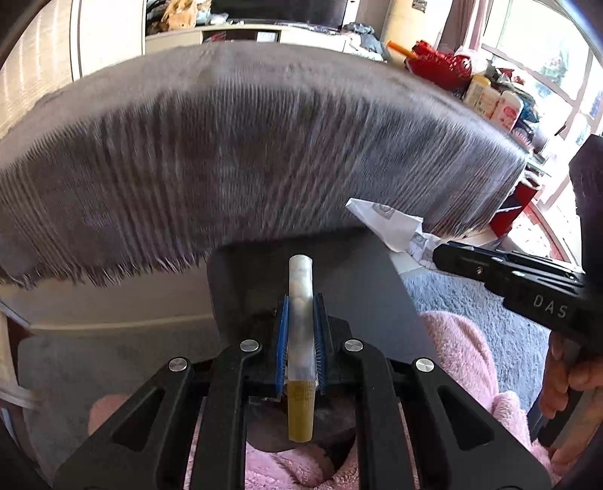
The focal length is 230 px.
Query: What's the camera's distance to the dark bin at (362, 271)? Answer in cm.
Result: 23.1 centimeters
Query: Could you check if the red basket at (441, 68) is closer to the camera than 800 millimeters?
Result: yes
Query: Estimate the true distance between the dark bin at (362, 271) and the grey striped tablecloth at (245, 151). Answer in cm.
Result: 16.4 centimeters
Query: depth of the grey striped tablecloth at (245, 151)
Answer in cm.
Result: 12.8 centimeters
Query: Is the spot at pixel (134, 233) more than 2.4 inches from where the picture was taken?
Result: yes
